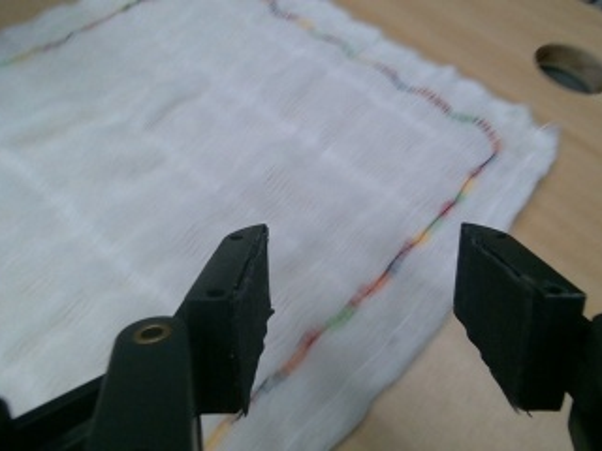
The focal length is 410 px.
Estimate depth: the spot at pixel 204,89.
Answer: The spot at pixel 204,89 has a depth from the camera of 21.7 cm.
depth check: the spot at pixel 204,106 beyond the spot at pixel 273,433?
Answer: Yes.
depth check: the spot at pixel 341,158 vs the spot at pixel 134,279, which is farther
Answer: When the spot at pixel 341,158 and the spot at pixel 134,279 are compared by camera distance, the farther is the spot at pixel 341,158.
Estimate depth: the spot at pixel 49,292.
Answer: The spot at pixel 49,292 lies at roughly 15.6 cm from the camera.
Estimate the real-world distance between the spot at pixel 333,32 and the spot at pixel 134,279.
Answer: Straight-line distance, the spot at pixel 333,32 to the spot at pixel 134,279: 18.5 cm.
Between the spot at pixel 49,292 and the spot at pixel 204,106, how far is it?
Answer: The straight-line distance between the spot at pixel 204,106 and the spot at pixel 49,292 is 11.0 cm.
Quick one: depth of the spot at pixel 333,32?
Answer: The spot at pixel 333,32 appears at a camera distance of 24.9 cm.
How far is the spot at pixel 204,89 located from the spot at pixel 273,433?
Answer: The distance from the spot at pixel 204,89 to the spot at pixel 273,433 is 16.7 cm.
